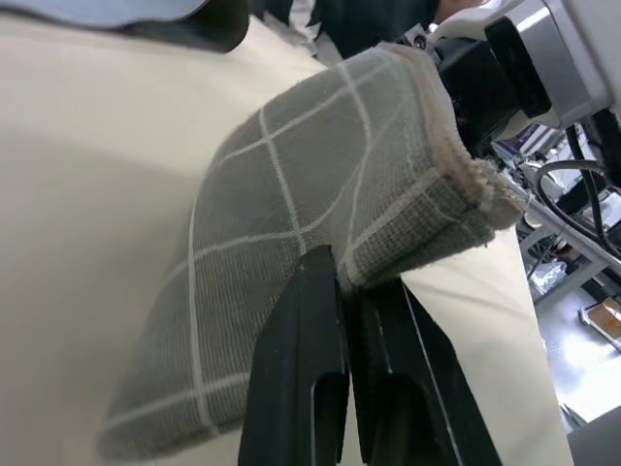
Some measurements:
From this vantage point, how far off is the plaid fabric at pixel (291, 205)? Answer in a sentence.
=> The range from the camera to the plaid fabric at pixel (291, 205) is 11.9 centimetres.
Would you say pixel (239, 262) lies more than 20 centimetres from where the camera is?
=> no
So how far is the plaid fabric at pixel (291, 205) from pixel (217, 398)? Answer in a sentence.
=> The distance separating the plaid fabric at pixel (291, 205) and pixel (217, 398) is roughly 5.8 centimetres.
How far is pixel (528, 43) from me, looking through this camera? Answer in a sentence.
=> The distance between the lens and pixel (528, 43) is 13.4 centimetres.
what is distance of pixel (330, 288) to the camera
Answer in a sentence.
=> Pixel (330, 288) appears at a camera distance of 6.7 centimetres.
